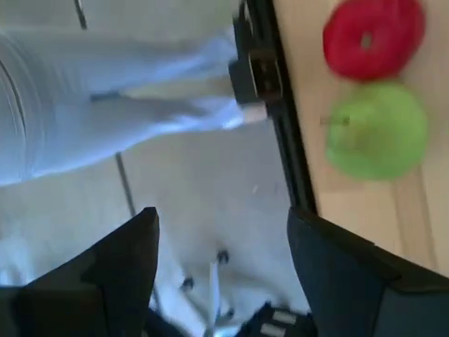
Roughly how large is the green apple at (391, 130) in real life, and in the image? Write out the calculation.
Actual size ≈ 7.1 cm
Edges: (328, 130), (427, 130)
Size in pixels = 427 - 328 = 99 px
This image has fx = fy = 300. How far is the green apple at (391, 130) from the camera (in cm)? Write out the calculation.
Depth = focal length × actual size / size in pixels = 300 × 7.1 / 99 = 21.5 cm
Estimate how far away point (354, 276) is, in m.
0.068
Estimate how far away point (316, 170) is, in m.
0.304
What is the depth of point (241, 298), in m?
1.478
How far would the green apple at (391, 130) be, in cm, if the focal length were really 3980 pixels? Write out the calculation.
Depth = focal length × actual size / size in pixels = 3980 × 7.1 / 99 = 285.4 cm
